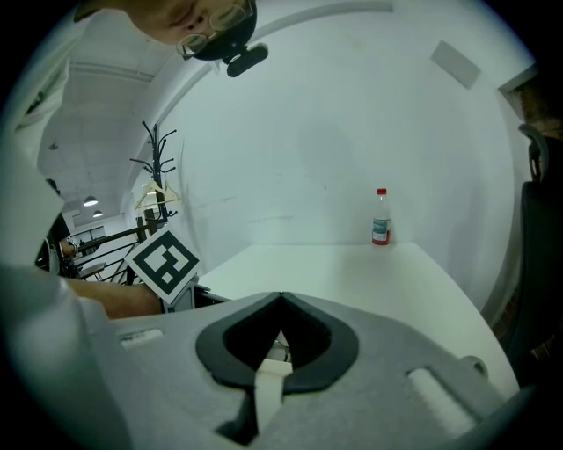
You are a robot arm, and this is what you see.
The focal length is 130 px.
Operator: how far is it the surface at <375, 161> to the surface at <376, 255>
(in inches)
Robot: I get 14.5 in.
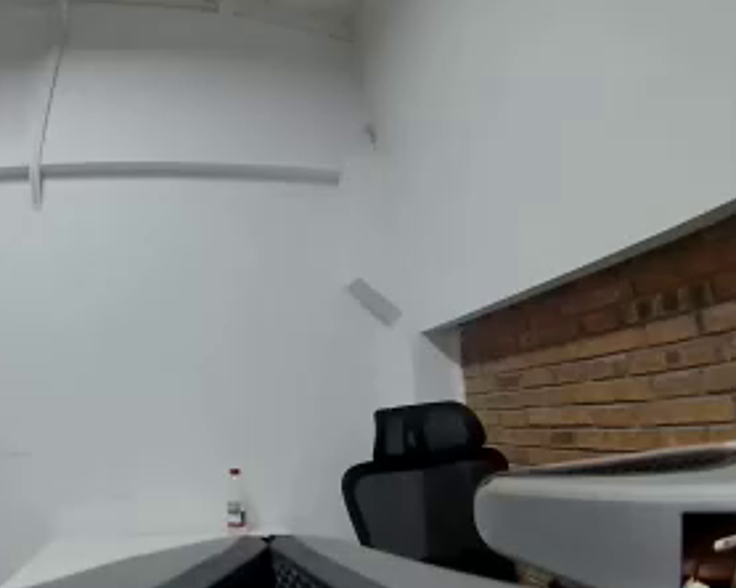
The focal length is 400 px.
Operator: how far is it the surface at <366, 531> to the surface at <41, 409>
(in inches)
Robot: I get 47.0 in.
